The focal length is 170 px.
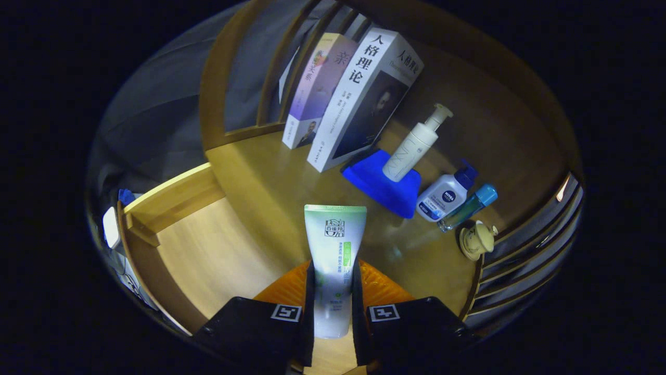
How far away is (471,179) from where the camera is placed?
19.4 cm

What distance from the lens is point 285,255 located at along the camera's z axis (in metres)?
0.17

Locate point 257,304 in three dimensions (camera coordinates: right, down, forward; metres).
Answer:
(-0.040, 0.064, 0.062)

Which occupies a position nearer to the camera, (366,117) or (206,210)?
(366,117)

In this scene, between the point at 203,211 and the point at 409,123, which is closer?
the point at 203,211

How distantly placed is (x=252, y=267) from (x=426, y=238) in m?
0.29

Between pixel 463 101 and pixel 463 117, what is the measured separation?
0.04 meters

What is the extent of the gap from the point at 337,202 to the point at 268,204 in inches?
3.71

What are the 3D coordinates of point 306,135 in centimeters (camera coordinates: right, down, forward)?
(-5.2, -11.4, 27.0)

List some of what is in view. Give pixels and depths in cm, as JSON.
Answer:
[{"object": "wooden countertop", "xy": [260, 182], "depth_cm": 21.8}, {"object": "blue-capped bottle", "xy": [470, 205], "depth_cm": 21.7}, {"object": "dark cap", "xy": [465, 176], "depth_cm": 19.7}, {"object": "open drawer", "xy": [208, 250], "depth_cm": 22.1}, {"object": "white pump bottle", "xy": [415, 146], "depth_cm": 23.5}, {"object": "blue cloth", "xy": [385, 187], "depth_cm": 26.3}]

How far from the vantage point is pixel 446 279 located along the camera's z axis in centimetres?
20.0

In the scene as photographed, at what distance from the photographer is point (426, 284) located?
0.19 m

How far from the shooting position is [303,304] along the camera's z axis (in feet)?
0.24

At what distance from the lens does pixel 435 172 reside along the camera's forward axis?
31.9 centimetres

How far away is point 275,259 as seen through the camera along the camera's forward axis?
0.529 ft

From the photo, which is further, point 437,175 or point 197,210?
point 437,175

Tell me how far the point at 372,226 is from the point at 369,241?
0.089 ft

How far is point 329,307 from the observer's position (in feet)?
0.36
